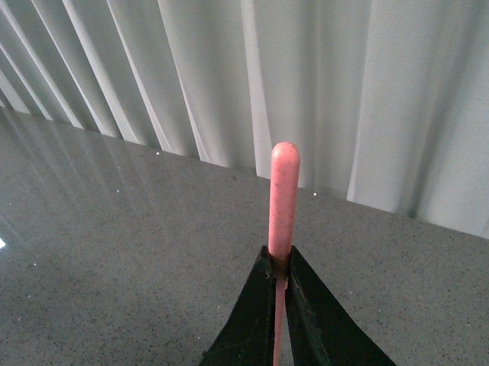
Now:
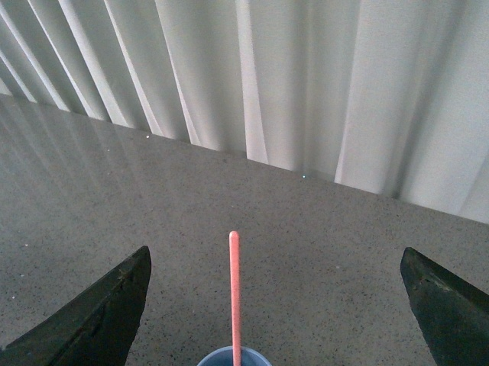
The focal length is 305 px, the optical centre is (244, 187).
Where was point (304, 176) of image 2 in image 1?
[315, 194]
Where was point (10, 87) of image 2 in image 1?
[27, 104]
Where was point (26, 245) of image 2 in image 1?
[34, 264]
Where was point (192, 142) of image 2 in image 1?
[201, 159]
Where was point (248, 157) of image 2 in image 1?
[258, 174]
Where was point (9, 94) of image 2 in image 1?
[27, 112]
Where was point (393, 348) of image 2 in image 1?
out of view
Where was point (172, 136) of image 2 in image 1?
[182, 153]
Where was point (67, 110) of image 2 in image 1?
[81, 127]
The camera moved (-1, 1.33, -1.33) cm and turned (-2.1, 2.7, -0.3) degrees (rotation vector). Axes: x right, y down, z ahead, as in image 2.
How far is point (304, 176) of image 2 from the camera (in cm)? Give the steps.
Match in image 1: (315, 194)
Lens distortion: small
Corrected for the turn = (315, 194) rotated by (2.1, -2.7, 0.3) degrees = (300, 183)
Disparity in y = 183 − 176 = 7 px, too small to triangulate
Depth by eye ≈ 59.8 cm
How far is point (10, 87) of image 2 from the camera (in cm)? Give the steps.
Match in image 1: (27, 104)
Lens distortion: small
Corrected for the turn = (27, 104) rotated by (2.1, -2.7, 0.3) degrees = (2, 87)
Disparity in x = 2 − 10 = -8 px, too small to triangulate
Depth by eye ≈ 109.7 cm
